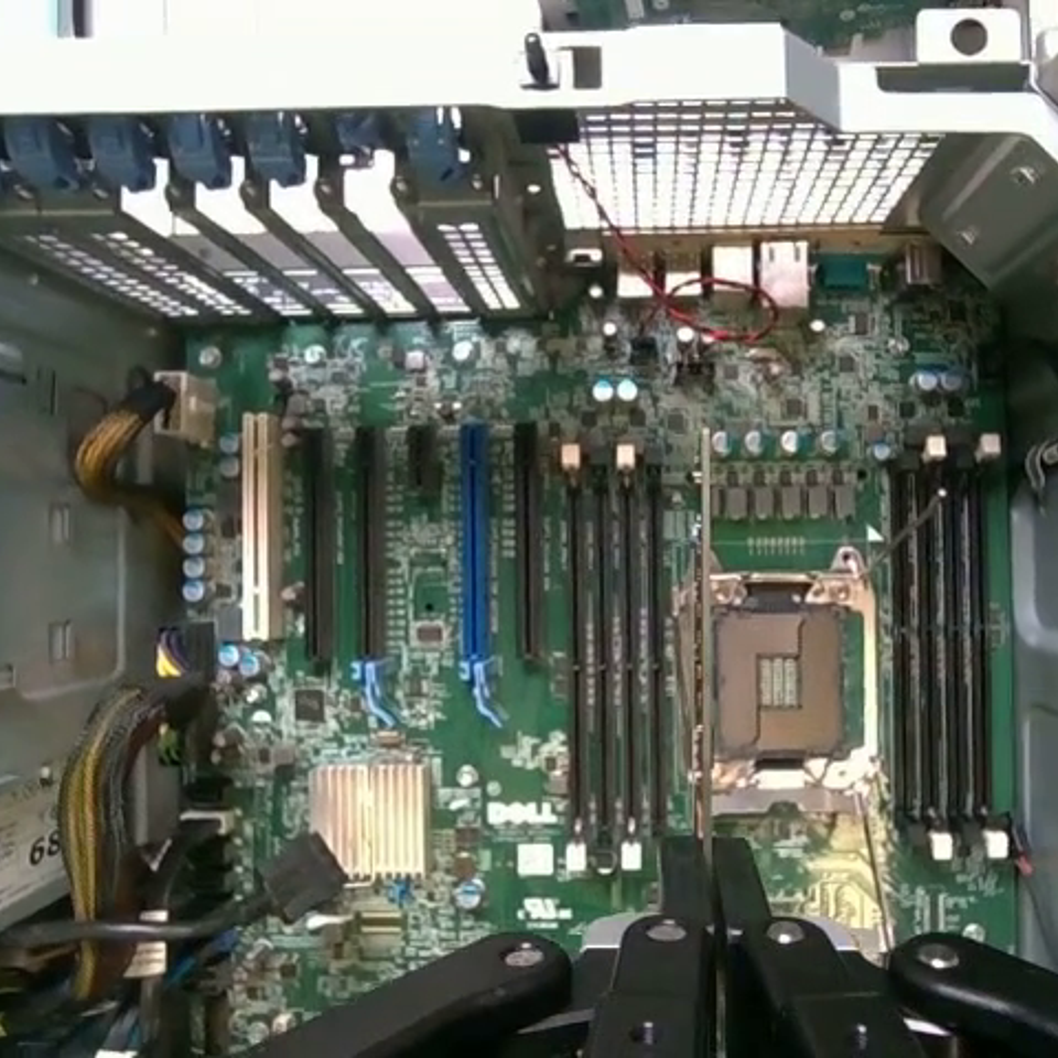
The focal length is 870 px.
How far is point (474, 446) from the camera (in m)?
0.333
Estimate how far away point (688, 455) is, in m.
0.340
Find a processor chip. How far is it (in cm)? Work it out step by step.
Position in the image: (779, 655)
Edge pixels: (779, 609), (779, 757)
Apparent size = 757 - 609 = 148 px
Physical size ≈ 5.7 cm
Depth = focal length × physical size / apparent size = 870 × 5.7 / 148 = 33.5 cm
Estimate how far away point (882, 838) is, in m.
0.335
